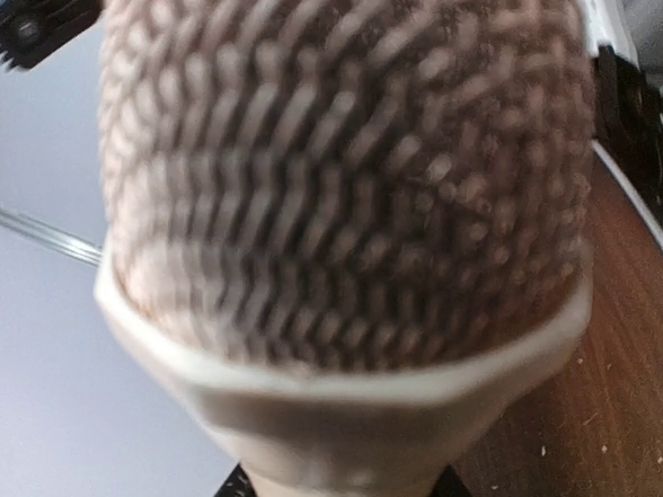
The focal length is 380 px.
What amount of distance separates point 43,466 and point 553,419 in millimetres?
751

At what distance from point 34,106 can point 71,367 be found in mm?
472

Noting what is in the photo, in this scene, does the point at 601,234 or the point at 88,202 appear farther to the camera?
the point at 88,202

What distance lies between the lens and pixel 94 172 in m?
0.588

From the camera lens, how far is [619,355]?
0.870 ft

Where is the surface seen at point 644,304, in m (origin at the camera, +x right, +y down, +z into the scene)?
(0.283, 0.049, 0.260)

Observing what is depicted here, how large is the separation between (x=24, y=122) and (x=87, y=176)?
0.532ft

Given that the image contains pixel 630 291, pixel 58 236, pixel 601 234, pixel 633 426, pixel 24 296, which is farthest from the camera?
pixel 58 236

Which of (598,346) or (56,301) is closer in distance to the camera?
(598,346)

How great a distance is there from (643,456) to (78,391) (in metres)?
0.810

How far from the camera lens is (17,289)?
58.2 centimetres

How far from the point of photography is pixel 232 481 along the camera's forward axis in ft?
0.236

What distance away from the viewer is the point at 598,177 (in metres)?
0.348

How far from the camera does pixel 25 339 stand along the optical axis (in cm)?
54.4

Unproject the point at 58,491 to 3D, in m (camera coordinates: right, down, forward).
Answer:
(-0.464, 0.405, 0.433)

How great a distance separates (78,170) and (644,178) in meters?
0.826

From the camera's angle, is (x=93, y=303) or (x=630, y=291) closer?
(x=630, y=291)

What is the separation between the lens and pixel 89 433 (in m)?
0.527

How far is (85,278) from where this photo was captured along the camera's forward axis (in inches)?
27.02

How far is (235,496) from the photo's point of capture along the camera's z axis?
6.7cm

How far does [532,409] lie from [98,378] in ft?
2.307

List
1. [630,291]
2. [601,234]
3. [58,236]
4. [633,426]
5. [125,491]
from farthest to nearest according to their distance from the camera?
[58,236] > [125,491] > [601,234] > [630,291] > [633,426]

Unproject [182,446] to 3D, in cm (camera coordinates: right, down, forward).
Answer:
(-28.2, 36.9, 60.7)
